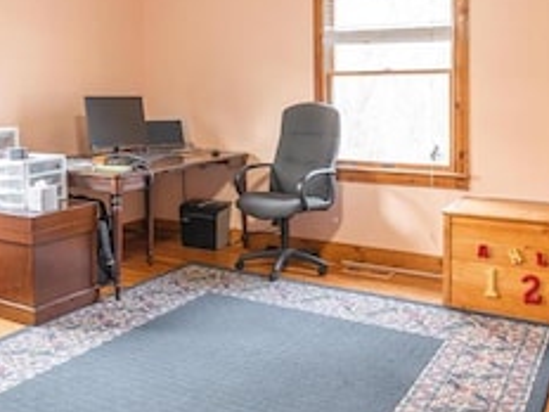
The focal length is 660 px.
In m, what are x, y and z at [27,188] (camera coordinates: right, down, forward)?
(-1.42, -0.11, 3.66)

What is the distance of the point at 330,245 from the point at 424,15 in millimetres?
1771

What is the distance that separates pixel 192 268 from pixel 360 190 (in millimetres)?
1326

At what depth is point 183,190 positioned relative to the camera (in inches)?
216

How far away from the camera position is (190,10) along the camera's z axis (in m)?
5.26

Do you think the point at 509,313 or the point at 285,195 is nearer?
the point at 509,313

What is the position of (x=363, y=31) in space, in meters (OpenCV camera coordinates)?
(0.62, -1.25, 4.66)

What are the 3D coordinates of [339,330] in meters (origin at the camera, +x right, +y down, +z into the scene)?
(0.32, 0.63, 3.64)

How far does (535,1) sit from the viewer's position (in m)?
4.12

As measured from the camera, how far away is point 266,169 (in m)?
5.18

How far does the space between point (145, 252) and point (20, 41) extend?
189 centimetres

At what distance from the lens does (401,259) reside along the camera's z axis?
4.79 m

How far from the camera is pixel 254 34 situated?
5041 millimetres

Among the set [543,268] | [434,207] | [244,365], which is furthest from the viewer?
[434,207]

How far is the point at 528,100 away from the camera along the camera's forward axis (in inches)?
168

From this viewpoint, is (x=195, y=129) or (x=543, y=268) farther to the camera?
(x=195, y=129)

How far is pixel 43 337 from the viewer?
341cm

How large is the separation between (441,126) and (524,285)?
1222 millimetres

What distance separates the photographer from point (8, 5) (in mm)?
4148

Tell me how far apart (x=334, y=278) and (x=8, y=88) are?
2.55 m

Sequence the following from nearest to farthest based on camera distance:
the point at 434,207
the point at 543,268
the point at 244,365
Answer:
the point at 244,365 < the point at 543,268 < the point at 434,207

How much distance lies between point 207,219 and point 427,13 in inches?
85.5
